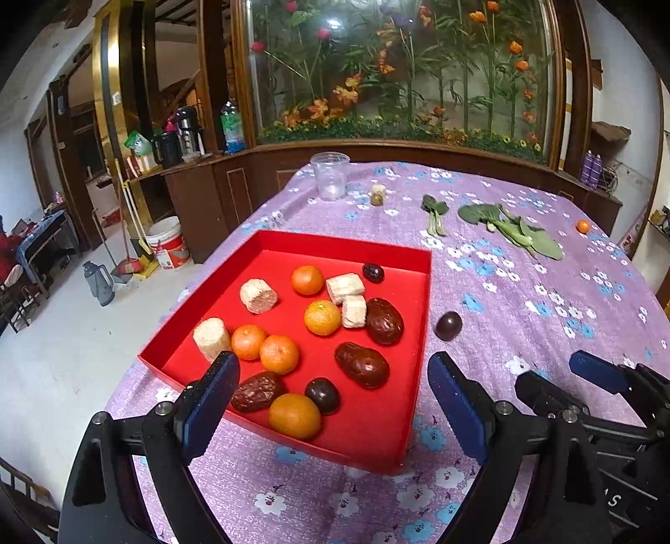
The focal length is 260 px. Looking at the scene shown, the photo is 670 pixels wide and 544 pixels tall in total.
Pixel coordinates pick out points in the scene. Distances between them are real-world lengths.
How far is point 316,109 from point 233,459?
144.3cm

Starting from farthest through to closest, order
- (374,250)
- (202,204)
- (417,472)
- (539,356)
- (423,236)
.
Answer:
(202,204) → (423,236) → (374,250) → (539,356) → (417,472)

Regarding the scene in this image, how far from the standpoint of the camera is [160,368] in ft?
0.67

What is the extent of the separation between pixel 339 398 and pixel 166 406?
132 mm

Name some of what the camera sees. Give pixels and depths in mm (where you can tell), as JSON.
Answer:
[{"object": "dark plum", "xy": [448, 325], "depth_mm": 216}, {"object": "clear plastic cup", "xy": [330, 176]}, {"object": "red tray", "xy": [418, 301]}, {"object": "green fruit", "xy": [377, 198], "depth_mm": 455}, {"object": "small orange", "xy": [582, 226]}]

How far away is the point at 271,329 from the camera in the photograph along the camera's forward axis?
0.25 meters

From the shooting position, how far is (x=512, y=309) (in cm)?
24.1

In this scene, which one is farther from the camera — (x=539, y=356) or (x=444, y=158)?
(x=444, y=158)

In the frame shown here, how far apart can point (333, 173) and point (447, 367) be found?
43.9 cm

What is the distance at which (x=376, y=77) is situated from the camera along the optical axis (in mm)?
994

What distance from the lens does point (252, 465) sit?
143 millimetres

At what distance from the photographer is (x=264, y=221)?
0.40m

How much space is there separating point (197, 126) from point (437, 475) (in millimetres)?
1988

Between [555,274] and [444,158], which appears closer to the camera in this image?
[555,274]

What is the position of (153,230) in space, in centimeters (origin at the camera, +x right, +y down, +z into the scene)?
(-137.4, -39.4, 158.2)

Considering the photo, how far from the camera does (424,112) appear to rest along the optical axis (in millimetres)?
1090

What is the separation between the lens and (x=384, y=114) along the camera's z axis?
3.748 ft

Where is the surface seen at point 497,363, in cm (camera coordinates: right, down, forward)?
(15.0, 7.5, 19.5)
